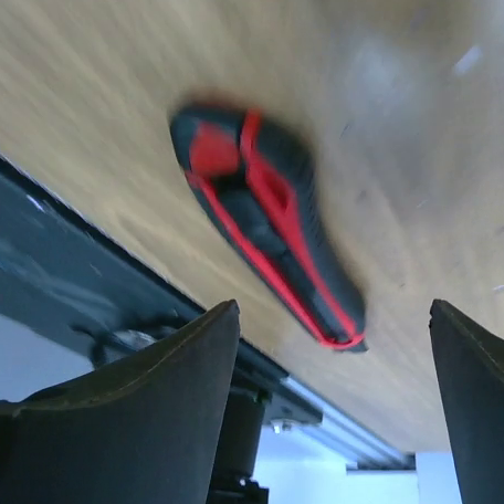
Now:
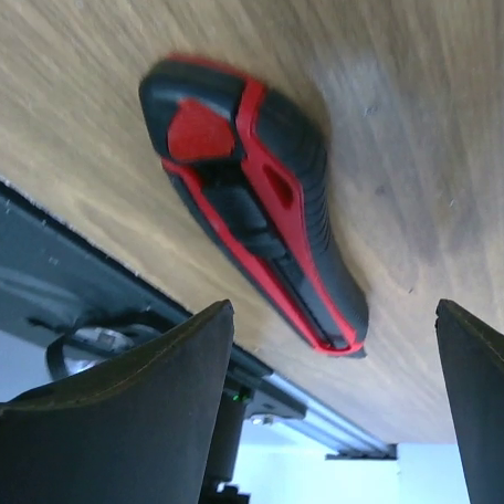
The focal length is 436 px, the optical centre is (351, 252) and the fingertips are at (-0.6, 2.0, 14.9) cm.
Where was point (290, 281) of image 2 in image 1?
[293, 276]
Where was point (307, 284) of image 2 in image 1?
[308, 279]
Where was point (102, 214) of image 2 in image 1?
[138, 227]
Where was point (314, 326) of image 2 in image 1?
[319, 321]
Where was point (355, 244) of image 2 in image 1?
[348, 244]
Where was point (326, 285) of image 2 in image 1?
[324, 279]
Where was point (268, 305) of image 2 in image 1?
[277, 302]
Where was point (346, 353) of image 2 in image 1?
[348, 346]
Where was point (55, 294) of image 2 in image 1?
[96, 301]
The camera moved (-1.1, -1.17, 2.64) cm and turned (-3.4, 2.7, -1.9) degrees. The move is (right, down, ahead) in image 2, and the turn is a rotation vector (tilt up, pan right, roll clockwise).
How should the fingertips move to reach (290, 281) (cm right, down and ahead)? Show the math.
Same point in image 1: (293, 276)
Lens distortion: small
Corrected for the turn = (293, 276) rotated by (3.4, -2.7, 1.9) degrees = (272, 248)
Disparity in y = 248 - 281 = -33 px
Pixels from centre = 248 - 252 = -4 px
Depth = (focal length × move down - pixels from centre × move ahead) / disparity = (436 × (-1.17) - (-4) × 2.64) / (-33) = (-510.12 - (-10.56)) / (-33) = -499.56 / (-33) = 15.1 cm
Right of the camera = (x - centre x) × depth / focal length = (290 - 351) × 15.1 / 436 = -2.1 cm
Down from the camera = (y - centre y) × depth / focal length = (281 - 252) × 15.1 / 436 = 1.0 cm
Offset = (right, down, depth) - fingertips = (-2.1, 1.0, 15.1) - (-0.6, 2.0, 14.9) = (-1.5, -1.0, 0.2) cm
Between the fingers? maybe
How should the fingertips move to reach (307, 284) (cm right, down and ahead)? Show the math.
Same point in image 1: (308, 279)
Lens distortion: small
Corrected for the turn = (308, 279) rotated by (3.4, -2.7, 1.9) degrees = (287, 251)
Disparity in y = 251 - 284 = -33 px
Pixels from centre = 251 - 252 = -1 px
Depth = (focal length × move down - pixels from centre × move ahead) / disparity = (436 × (-1.17) - (-1) × 2.64) / (-33) = (-510.12 - (-2.64)) / (-33) = -507.48 / (-33) = 15.4 cm
Right of the camera = (x - centre x) × depth / focal length = (307 - 351) × 15.4 / 436 = -1.6 cm
Down from the camera = (y - centre y) × depth / focal length = (284 - 252) × 15.4 / 436 = 1.1 cm
Offset = (right, down, depth) - fingertips = (-1.6, 1.1, 15.4) - (-0.6, 2.0, 14.9) = (-1.0, -0.9, 0.5) cm
Between the fingers? maybe
